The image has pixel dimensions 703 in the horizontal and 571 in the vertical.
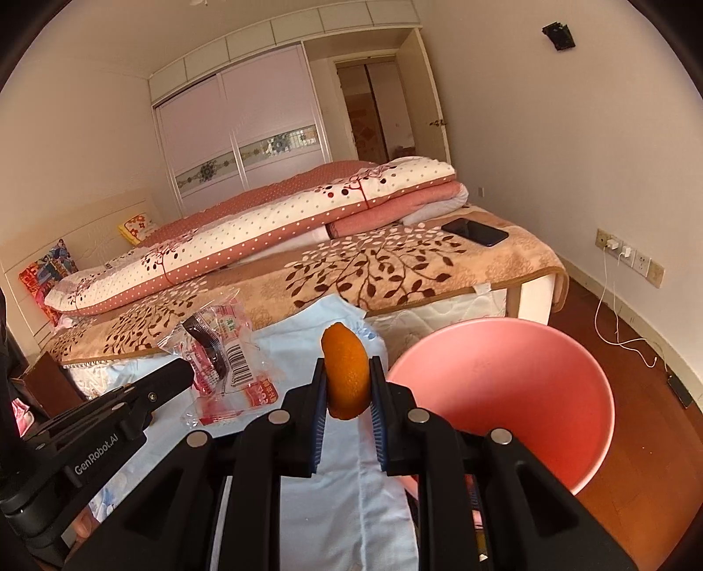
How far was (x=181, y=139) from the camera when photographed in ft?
6.814

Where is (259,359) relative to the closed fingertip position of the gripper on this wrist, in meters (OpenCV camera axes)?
(-0.052, -0.003, 0.015)

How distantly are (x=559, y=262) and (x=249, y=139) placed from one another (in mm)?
2683

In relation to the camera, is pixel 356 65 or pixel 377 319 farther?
pixel 356 65

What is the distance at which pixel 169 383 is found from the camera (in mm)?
123

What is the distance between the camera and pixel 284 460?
2.52 inches

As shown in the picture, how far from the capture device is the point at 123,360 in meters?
0.474

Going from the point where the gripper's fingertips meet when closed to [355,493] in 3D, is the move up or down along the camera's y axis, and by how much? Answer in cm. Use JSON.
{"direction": "down", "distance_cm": 11.7}

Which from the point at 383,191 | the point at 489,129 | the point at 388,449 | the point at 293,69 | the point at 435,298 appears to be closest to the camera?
the point at 388,449

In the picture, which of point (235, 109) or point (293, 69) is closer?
point (293, 69)

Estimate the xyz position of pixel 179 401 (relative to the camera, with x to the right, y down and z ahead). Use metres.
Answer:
(-0.244, 0.148, 0.314)

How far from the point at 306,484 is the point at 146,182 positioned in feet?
9.178

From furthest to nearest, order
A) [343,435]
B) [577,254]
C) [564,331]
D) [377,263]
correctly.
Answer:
[577,254]
[564,331]
[377,263]
[343,435]

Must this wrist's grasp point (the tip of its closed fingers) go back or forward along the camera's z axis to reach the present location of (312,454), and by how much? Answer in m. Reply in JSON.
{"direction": "back", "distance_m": 0.062}

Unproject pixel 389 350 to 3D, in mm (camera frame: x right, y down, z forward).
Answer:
(76, 98, 505)

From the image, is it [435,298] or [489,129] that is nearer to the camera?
[435,298]

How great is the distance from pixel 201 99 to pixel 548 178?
9.976 ft

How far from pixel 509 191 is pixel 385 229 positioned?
4.737 ft

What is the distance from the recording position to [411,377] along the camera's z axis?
0.870 ft

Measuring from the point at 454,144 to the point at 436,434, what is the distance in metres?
2.627

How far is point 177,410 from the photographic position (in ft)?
0.984

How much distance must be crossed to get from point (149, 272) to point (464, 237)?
87.2 centimetres

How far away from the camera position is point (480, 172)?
1.815 m

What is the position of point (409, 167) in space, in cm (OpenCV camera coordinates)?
(14.6, -31.5, 58.7)

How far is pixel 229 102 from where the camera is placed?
195.0 cm

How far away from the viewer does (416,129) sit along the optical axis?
2677 millimetres

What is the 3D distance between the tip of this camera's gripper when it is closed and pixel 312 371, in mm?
210
